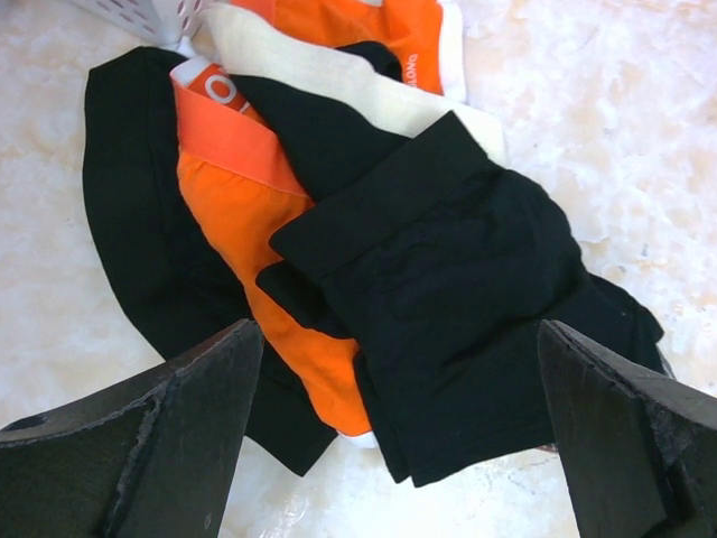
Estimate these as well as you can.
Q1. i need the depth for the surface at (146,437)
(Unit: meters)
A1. 0.086 meters.

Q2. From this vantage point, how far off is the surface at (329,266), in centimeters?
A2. 23.7 centimeters.

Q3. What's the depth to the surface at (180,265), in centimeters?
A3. 30.3 centimeters.

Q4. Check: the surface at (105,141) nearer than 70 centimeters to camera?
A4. Yes.

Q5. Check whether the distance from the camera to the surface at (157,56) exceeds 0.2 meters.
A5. Yes.

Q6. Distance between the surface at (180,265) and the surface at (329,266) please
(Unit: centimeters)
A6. 11.5 centimeters.

